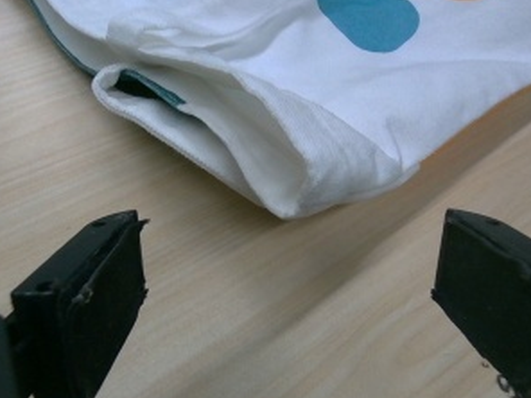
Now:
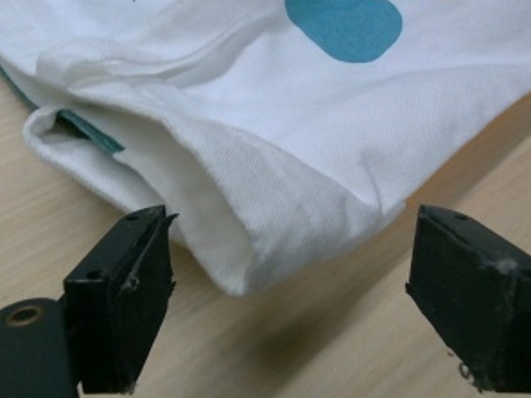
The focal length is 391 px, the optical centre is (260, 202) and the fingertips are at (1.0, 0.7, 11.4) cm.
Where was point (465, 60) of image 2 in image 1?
[473, 55]
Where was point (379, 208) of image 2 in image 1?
[400, 164]
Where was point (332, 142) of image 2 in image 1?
[362, 110]
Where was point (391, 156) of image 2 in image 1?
[411, 125]
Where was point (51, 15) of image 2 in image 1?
out of view
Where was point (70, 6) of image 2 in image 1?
out of view
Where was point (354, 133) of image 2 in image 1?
[379, 104]
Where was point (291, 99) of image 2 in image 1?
[319, 78]
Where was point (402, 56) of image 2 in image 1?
[418, 49]
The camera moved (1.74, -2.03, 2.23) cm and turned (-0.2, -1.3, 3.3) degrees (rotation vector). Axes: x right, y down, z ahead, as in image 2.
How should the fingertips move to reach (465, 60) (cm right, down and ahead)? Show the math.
Match in image 1: (473, 55)
Lens distortion: small
Without the rotation = (473, 55) rotated by (0.2, 1.3, -3.3) degrees = (476, 39)
Parallax in y = 39 - 60 = -21 px
Pixels from centre = 39 - 202 = -163 px
Depth = (focal length * move down - pixels from centre * move ahead) / parallax = (391 * (-2.03) - (-163) * 2.23) / (-21) = (-793.73 - (-363.49)) / (-21) = -430.24 / (-21) = 20.5 cm
Right of the camera: about 10.9 cm
Down from the camera: about -7.6 cm
Offset = (right, down, depth) - fingertips = (10.9, -7.6, 20.5) - (1.0, 0.7, 11.4) = (9.9, -8.3, 9.1) cm
Would the fingertips close on that exact spot? no
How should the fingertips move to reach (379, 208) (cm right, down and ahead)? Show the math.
Match in image 1: (400, 164)
Lens distortion: small
Without the rotation = (400, 164) rotated by (0.2, 1.3, -3.3) degrees = (408, 154)
Parallax in y = 154 - 208 = -54 px
Pixels from centre = 154 - 202 = -48 px
Depth = (focal length * move down - pixels from centre * move ahead) / parallax = (391 * (-2.03) - (-48) * 2.23) / (-54) = (-793.73 - (-107.04)) / (-54) = -686.69 / (-54) = 12.7 cm
Right of the camera = (x - centre x) * depth / focal length = (379 - 260) * 12.7 / 391 = 3.9 cm
Down from the camera = (y - centre y) * depth / focal length = (208 - 202) * 12.7 / 391 = 0.2 cm
Offset = (right, down, depth) - fingertips = (3.9, 0.2, 12.7) - (1.0, 0.7, 11.4) = (2.9, -0.5, 1.3) cm
Would the fingertips close on that exact spot? maybe
